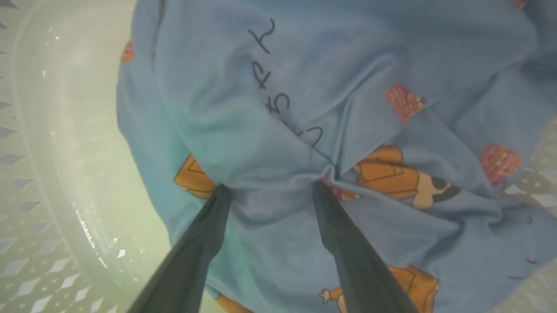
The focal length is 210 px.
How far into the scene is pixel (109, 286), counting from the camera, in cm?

12.9 centimetres.

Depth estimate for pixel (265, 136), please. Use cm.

8.5 centimetres.

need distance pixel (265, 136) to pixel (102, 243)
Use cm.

12.5 centimetres.

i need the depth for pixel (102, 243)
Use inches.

5.0 inches.

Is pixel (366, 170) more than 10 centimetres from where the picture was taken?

Nope.

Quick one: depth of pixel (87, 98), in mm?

101 millimetres.

